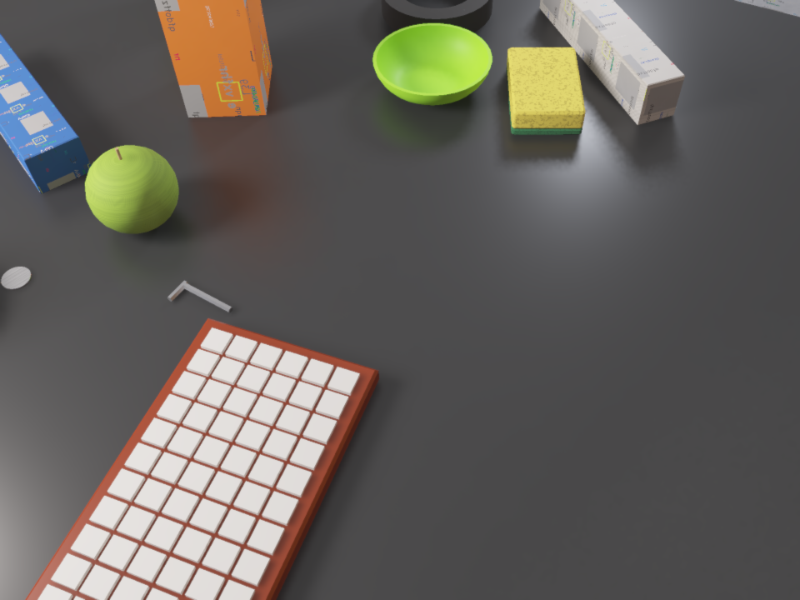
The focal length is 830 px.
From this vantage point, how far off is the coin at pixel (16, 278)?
627 mm.
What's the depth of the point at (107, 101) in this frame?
760 mm.
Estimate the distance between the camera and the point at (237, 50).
687 mm.
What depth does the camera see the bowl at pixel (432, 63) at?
774 mm.
